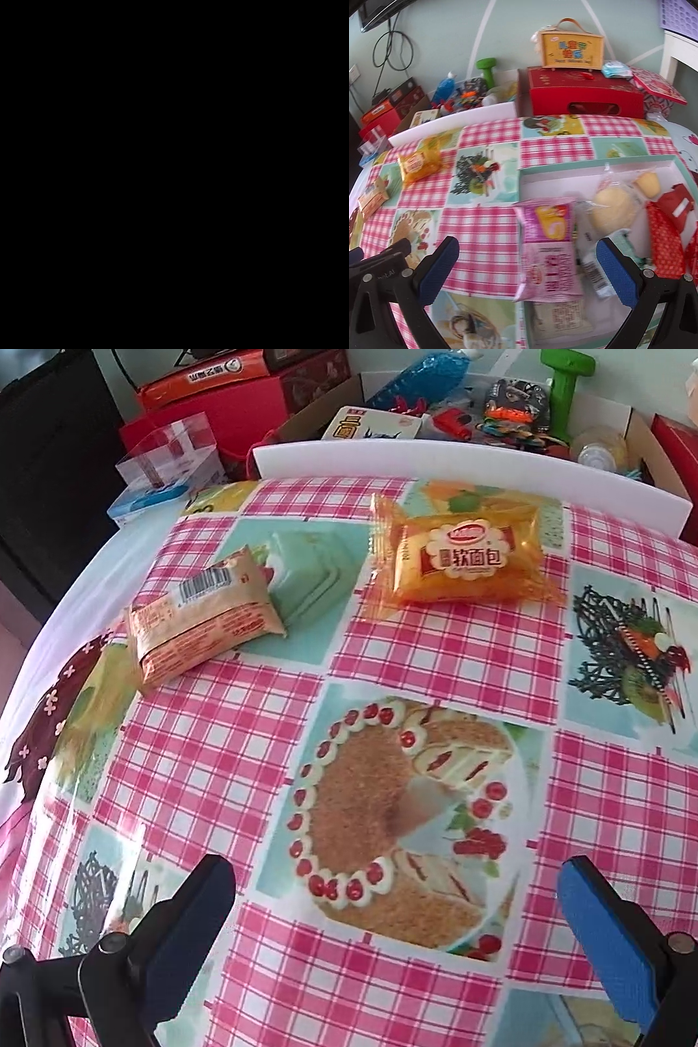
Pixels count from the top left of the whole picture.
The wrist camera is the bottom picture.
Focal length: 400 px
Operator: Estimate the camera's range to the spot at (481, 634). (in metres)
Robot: approx. 0.216 m
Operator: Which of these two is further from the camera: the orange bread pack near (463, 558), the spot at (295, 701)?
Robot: the spot at (295, 701)
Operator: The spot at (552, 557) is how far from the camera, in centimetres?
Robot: approx. 22.9 cm
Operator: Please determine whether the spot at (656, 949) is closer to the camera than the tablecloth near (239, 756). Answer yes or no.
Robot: yes
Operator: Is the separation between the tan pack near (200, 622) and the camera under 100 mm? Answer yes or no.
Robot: no
